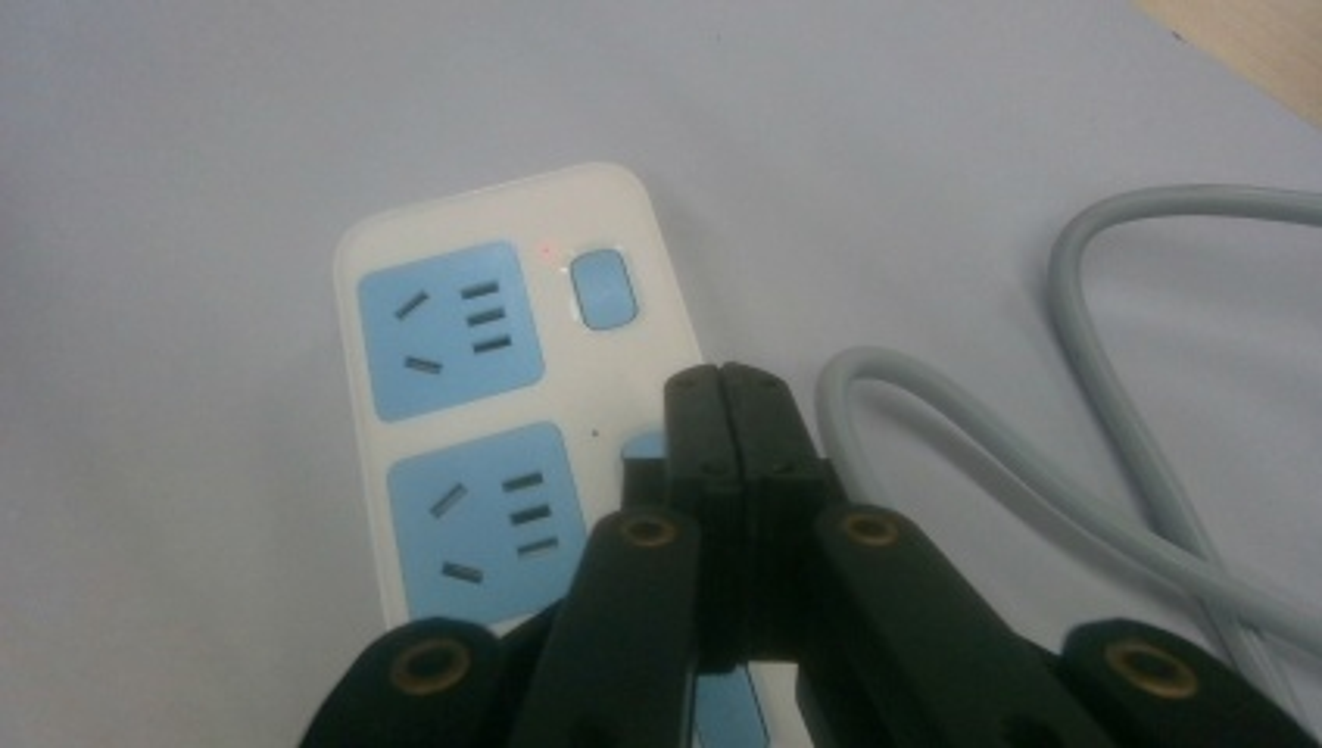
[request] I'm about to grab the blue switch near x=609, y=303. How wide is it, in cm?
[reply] 1.1 cm
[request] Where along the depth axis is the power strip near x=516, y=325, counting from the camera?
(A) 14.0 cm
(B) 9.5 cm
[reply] (A)
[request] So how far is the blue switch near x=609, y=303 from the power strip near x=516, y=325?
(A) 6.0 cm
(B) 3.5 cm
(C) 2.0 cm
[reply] (C)
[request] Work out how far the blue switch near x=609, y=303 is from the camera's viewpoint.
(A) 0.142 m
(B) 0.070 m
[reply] (A)
